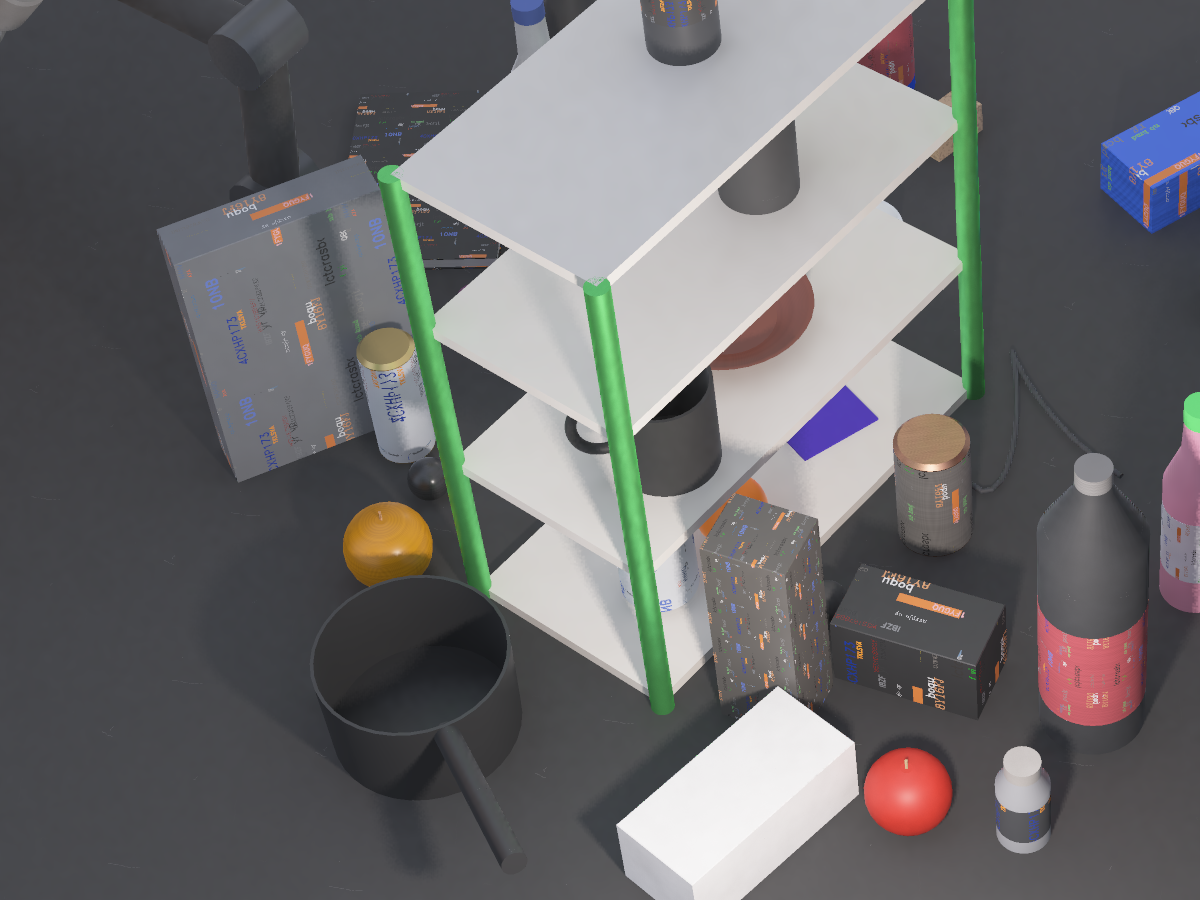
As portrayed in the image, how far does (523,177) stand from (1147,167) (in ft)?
2.67

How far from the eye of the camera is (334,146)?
3237 millimetres

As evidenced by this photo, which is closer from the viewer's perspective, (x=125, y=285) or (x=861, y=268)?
(x=861, y=268)

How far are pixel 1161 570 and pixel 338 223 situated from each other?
77.0cm

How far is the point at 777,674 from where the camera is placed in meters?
2.62

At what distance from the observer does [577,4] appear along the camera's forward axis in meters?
3.09

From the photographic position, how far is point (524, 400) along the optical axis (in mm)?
2731

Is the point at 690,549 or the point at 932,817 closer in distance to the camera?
the point at 932,817

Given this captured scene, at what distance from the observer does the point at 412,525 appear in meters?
2.80

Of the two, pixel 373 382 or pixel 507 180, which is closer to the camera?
pixel 507 180

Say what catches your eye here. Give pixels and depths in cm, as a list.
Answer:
- box [287, 311]: 282.3 cm

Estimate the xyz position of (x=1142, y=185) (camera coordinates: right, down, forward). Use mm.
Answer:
(510, -249, 2998)

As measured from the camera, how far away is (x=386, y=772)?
265.8 centimetres

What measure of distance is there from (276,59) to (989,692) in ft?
2.67

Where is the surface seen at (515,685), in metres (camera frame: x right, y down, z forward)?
(-0.071, 0.199, 2.688)

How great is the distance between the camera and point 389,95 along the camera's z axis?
10.691ft

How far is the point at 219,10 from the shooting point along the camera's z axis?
277.5 cm

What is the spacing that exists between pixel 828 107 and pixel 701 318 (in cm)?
26.1
